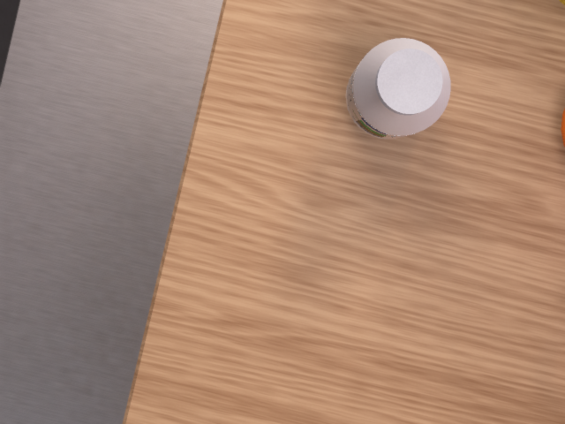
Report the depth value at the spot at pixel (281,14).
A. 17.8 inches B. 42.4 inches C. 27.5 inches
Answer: C.
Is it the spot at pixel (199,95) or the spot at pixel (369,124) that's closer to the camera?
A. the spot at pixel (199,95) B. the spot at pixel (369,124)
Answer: B.
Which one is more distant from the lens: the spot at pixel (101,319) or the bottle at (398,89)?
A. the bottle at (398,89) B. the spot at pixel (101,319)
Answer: B.
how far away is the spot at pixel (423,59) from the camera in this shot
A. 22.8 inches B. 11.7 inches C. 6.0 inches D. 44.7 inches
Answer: A.
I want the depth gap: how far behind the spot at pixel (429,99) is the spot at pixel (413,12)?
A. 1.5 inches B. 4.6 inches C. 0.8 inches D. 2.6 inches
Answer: B.
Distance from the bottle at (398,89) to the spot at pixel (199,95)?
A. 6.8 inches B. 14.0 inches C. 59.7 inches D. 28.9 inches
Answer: D.
